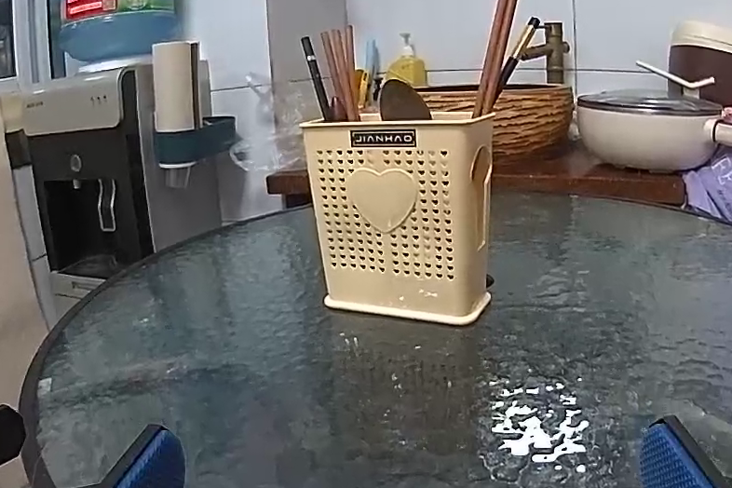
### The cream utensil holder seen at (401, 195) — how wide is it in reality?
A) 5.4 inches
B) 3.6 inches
A

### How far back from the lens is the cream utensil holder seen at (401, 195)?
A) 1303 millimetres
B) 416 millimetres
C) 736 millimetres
B

